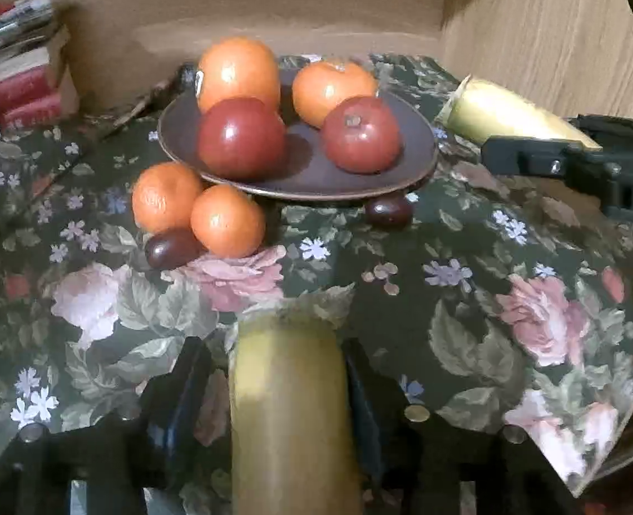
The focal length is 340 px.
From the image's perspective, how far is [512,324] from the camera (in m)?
0.14

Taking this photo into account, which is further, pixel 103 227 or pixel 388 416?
pixel 103 227

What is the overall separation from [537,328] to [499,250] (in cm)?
5.3

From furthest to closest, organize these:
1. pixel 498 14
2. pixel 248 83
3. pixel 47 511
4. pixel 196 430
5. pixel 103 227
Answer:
pixel 498 14
pixel 248 83
pixel 103 227
pixel 196 430
pixel 47 511

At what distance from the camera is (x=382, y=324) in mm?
141

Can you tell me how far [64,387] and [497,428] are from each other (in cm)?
16.4

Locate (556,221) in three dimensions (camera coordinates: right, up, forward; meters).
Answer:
(0.176, 0.026, 0.203)

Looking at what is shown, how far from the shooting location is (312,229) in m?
0.18

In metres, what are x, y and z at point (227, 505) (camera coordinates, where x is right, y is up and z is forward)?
(-0.025, -0.076, 0.081)

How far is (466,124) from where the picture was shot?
0.15 m

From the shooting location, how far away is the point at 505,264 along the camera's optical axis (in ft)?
0.57

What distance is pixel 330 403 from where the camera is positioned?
87mm

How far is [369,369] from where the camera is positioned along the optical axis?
9.7 cm

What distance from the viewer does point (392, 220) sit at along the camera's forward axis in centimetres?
17.8

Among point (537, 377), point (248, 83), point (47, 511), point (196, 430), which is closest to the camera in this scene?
point (47, 511)

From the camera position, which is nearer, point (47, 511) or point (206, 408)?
point (47, 511)

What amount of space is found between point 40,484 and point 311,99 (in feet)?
0.78

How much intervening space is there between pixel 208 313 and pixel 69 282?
0.246 feet

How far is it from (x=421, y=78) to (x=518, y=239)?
0.33 meters

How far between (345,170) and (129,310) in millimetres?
145

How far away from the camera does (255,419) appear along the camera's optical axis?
82 mm

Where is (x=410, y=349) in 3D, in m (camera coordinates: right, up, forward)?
(0.039, -0.037, 0.132)
